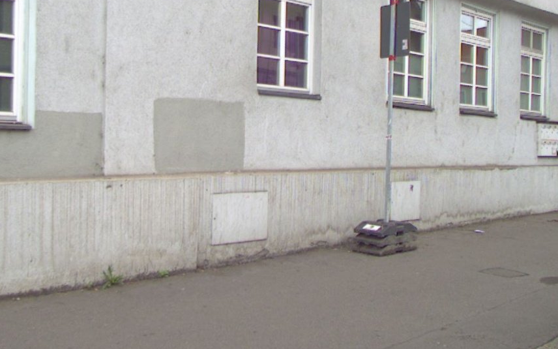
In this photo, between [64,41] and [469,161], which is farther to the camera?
[469,161]

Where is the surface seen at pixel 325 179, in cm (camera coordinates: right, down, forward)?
(55, 5, 802)

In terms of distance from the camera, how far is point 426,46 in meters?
9.94

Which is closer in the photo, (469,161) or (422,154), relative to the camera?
(422,154)

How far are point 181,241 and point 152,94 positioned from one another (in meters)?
1.42

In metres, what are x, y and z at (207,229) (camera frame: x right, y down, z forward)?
(-0.75, 0.54, 6.70)

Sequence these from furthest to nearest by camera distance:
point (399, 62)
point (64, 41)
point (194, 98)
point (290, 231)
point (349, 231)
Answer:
point (399, 62)
point (349, 231)
point (290, 231)
point (194, 98)
point (64, 41)

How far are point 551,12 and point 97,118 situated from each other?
9675 mm

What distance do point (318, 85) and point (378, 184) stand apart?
5.28ft

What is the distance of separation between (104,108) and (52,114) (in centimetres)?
54

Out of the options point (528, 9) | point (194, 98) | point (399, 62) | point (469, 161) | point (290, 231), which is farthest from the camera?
point (528, 9)

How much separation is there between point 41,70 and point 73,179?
0.95 m

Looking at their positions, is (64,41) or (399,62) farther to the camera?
(399,62)

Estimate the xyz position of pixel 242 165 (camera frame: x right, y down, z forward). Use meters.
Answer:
(-0.42, -0.10, 7.12)

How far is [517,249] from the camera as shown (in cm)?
844

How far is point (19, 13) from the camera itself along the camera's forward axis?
17.6 feet

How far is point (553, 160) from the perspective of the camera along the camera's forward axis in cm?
1281

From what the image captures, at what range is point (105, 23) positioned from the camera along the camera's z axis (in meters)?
5.87

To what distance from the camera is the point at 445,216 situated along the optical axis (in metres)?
10.1

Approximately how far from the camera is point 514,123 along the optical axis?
11.7 m

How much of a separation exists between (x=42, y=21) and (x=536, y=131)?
9.64 m

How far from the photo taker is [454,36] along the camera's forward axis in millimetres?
10289

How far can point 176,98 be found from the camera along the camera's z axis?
6.45 metres
